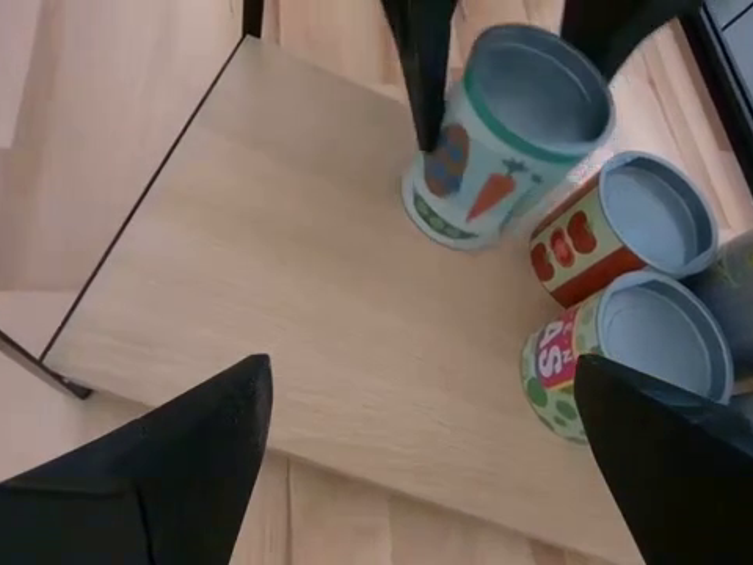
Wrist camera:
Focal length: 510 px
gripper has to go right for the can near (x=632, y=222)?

yes

